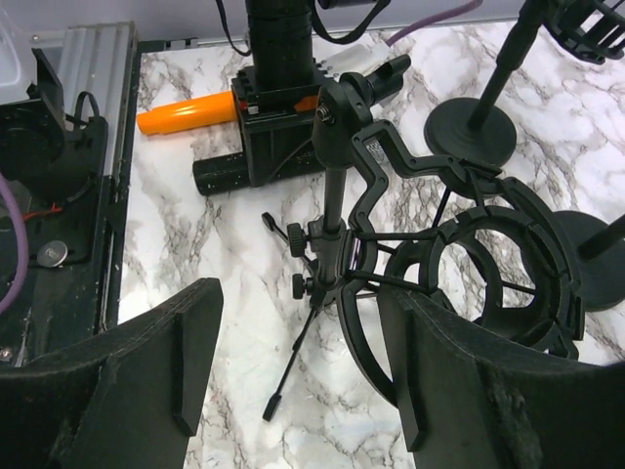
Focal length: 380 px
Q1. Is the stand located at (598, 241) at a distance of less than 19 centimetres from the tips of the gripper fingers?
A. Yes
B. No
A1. B.

